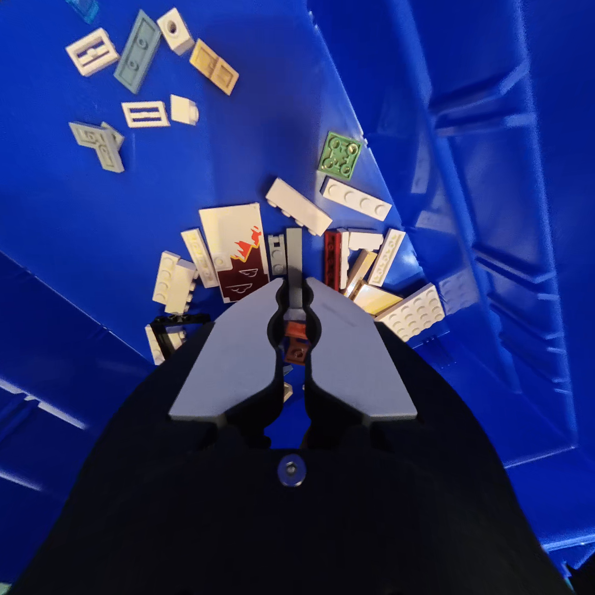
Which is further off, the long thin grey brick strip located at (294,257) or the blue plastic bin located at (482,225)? That's the long thin grey brick strip.
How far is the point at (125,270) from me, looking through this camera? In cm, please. Roughly 13.8 cm from the viewpoint.
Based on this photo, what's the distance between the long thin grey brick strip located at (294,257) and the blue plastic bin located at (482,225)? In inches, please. Just about 3.2 in.
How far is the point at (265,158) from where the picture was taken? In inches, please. It's about 4.5 in away.
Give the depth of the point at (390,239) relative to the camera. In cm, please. Maybe 13.1 cm.
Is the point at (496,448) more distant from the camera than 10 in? no
